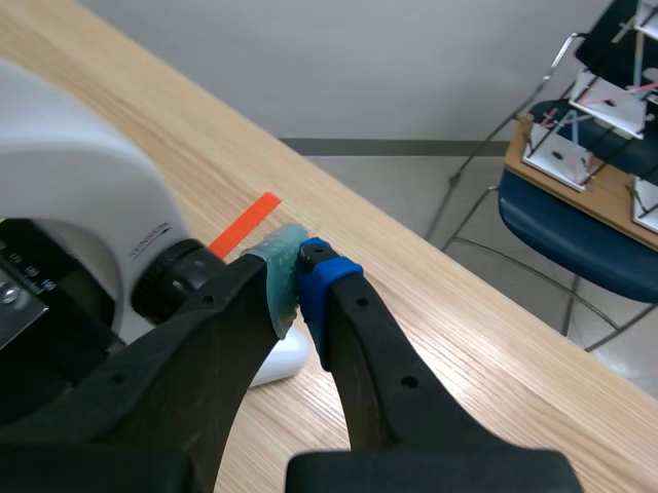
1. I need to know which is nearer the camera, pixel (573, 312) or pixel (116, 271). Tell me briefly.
Pixel (116, 271) is the nearer one.
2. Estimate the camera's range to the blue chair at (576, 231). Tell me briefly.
It's roughly 902 millimeters from the lens.
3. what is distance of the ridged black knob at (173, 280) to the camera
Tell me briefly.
The depth is 219 millimeters.
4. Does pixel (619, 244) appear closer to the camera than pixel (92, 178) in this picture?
nope
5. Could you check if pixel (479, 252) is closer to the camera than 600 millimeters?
nope
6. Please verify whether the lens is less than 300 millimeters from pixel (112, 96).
nope
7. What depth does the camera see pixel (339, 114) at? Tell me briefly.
1269 millimeters or so.
